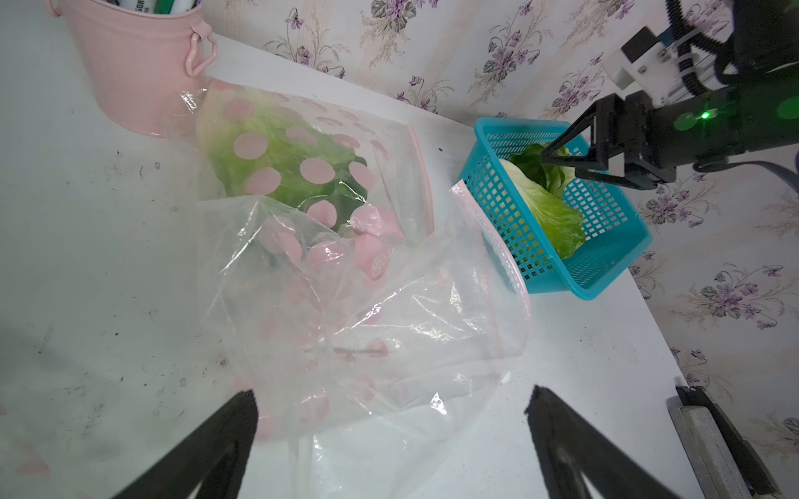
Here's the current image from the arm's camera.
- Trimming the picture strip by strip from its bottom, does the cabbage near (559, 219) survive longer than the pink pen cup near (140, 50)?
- No.
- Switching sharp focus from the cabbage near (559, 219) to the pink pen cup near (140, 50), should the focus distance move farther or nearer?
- Nearer.
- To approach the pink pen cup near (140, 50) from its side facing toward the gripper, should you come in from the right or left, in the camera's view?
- Right.
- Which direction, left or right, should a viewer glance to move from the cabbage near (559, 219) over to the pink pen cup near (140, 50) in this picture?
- Left.
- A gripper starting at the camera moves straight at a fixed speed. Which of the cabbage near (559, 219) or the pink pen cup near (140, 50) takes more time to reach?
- The cabbage.
